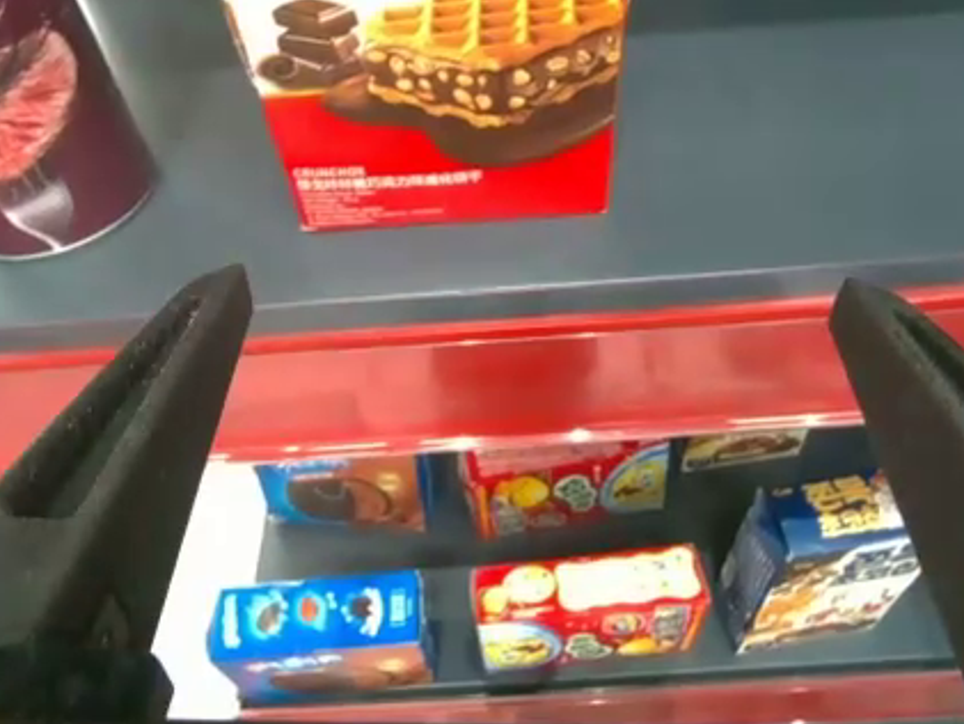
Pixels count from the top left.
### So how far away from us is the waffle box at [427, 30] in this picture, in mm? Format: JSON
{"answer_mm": 187}

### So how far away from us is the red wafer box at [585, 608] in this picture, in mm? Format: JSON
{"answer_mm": 460}

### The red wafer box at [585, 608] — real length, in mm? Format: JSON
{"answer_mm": 145}

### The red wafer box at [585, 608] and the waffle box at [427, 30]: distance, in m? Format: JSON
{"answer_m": 0.373}

